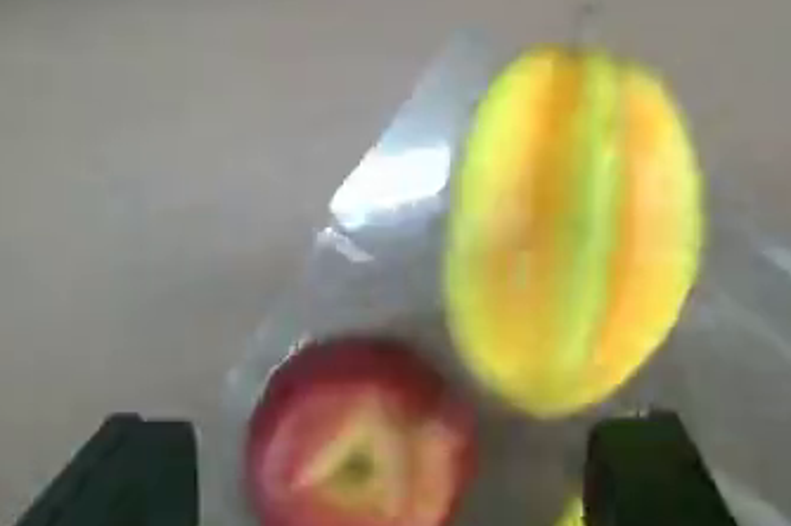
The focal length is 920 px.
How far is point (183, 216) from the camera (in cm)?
43.6
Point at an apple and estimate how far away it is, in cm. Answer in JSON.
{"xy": [363, 434], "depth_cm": 28.1}
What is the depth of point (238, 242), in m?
0.44
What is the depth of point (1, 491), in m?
0.42
